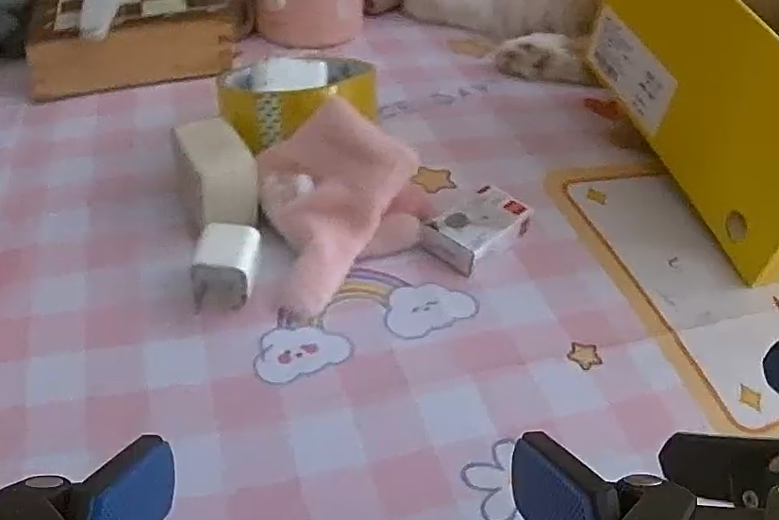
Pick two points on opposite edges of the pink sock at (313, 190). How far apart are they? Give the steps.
Real span ≈ 7.3 cm
Opposite edges: (278, 143), (366, 258)
Span in the image = sqrt((366 - 278)^2 + (258 - 143)^2) = 145 px
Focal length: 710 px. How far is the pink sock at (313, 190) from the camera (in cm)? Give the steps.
Depth = focal length * real span / span in the image = 710 * 7.3 / 145 = 35.7 cm
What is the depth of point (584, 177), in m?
0.409
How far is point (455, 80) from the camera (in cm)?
49.6
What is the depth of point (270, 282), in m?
0.329
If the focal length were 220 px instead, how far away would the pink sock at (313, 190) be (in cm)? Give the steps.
Depth = focal length * real span / span in the image = 220 * 7.3 / 145 = 11.1 cm
